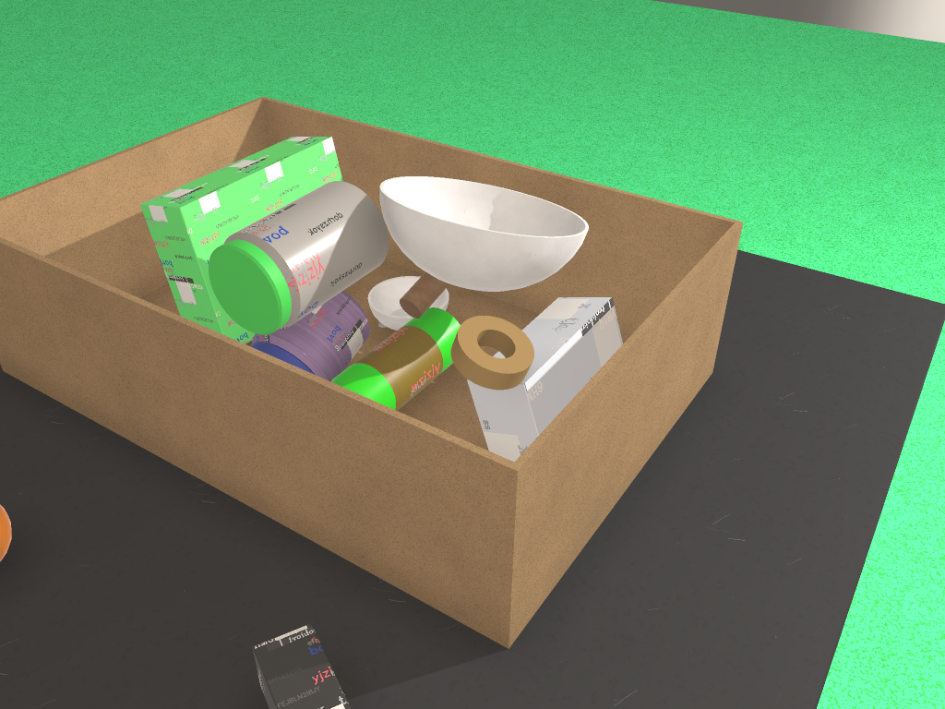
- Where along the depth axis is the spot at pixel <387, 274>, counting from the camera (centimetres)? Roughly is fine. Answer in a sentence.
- The range from the camera to the spot at pixel <387, 274> is 105 cm.
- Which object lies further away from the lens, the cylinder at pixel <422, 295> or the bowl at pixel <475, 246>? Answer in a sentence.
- When the cylinder at pixel <422, 295> and the bowl at pixel <475, 246> are compared by camera distance, the farther is the cylinder.
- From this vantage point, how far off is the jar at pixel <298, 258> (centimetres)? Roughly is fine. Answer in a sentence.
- The z-distance from the camera to the jar at pixel <298, 258> is 72 cm.
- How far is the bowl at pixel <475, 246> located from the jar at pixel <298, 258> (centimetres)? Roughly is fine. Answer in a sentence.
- The jar at pixel <298, 258> lies at a distance from the bowl at pixel <475, 246> of about 14 cm.
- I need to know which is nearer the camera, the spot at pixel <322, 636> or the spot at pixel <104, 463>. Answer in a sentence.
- Of the spot at pixel <104, 463> and the spot at pixel <322, 636>, the one nearer the lens is the spot at pixel <322, 636>.
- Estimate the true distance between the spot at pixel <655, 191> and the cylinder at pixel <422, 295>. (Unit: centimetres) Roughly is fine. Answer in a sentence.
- The direct distance between the spot at pixel <655, 191> and the cylinder at pixel <422, 295> works out to 217 cm.
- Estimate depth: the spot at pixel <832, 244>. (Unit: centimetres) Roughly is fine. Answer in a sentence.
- The spot at pixel <832, 244> lies at roughly 259 cm from the camera.
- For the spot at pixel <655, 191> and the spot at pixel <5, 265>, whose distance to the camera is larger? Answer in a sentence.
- Between the spot at pixel <655, 191> and the spot at pixel <5, 265>, the more distant from the lens is the spot at pixel <655, 191>.
